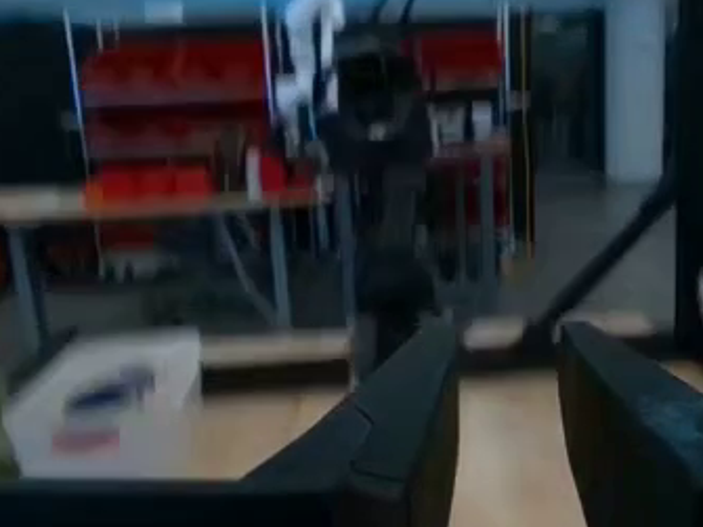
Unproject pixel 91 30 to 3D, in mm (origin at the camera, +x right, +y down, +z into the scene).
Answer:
(-1422, -1300, 3987)

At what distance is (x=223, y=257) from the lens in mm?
3951

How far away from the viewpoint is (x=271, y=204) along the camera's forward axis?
300.3cm

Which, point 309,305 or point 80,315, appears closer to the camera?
point 309,305

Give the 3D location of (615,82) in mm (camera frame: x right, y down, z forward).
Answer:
(1955, -1339, 4754)

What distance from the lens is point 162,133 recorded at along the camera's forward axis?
401.5 centimetres

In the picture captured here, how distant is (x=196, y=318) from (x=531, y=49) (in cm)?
291.3

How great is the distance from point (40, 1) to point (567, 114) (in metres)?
3.453

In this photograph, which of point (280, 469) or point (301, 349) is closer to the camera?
point (280, 469)

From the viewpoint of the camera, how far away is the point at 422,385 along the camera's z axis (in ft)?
0.260

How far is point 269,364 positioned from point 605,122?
14.978ft

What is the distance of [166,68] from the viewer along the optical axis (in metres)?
4.013

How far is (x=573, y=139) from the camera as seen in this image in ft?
15.921

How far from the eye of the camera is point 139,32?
13.180 ft

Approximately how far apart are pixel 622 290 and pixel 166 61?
114.77 inches

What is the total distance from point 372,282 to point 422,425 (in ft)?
2.360

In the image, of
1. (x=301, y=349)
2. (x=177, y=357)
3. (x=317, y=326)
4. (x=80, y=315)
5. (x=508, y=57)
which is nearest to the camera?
(x=177, y=357)

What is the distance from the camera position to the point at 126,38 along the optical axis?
401.2 cm

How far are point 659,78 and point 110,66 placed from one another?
12.141 ft

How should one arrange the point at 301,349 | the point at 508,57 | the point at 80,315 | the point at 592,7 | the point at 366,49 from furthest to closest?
the point at 592,7, the point at 508,57, the point at 80,315, the point at 301,349, the point at 366,49

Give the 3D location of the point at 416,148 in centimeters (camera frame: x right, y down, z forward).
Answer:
(6.1, -10.6, 62.2)

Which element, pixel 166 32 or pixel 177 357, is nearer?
pixel 177 357

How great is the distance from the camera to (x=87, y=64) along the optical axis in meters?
3.964
